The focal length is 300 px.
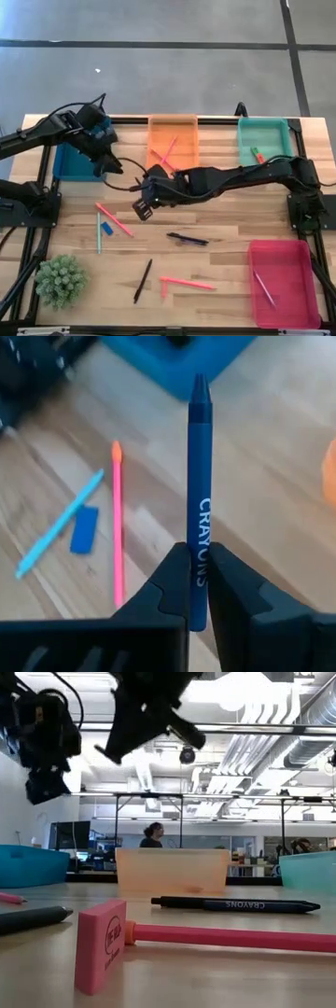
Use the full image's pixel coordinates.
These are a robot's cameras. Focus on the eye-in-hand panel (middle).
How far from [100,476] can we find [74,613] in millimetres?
144

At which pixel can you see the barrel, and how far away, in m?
(196, 546), 0.099 m

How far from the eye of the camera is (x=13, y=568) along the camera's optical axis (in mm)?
330

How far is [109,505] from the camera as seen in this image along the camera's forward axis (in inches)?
12.76

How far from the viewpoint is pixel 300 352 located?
0.321 meters

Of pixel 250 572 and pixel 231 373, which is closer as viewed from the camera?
pixel 250 572

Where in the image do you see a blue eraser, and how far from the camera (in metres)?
[82,530], 0.319 metres

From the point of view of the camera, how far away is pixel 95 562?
1.009 ft

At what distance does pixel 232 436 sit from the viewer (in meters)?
0.311

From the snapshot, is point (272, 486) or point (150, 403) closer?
point (272, 486)

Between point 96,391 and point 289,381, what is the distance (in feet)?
0.747

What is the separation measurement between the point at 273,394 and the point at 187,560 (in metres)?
0.281

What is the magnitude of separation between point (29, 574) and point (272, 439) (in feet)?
0.950

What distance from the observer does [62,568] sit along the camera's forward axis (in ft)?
1.036

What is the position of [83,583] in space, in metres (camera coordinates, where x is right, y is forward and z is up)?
(-0.085, 0.304, -0.080)

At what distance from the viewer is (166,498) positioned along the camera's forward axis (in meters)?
0.309

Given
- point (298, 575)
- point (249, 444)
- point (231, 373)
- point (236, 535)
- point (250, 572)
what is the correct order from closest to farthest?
point (250, 572) < point (298, 575) < point (236, 535) < point (249, 444) < point (231, 373)

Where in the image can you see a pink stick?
[117,523]

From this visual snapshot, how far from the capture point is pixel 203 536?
99mm

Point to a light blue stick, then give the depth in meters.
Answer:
(59, 523), 0.327 meters

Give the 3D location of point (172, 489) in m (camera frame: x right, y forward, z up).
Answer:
(0.006, 0.311, 0.015)

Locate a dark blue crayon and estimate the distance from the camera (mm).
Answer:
[196, 476], 94 mm
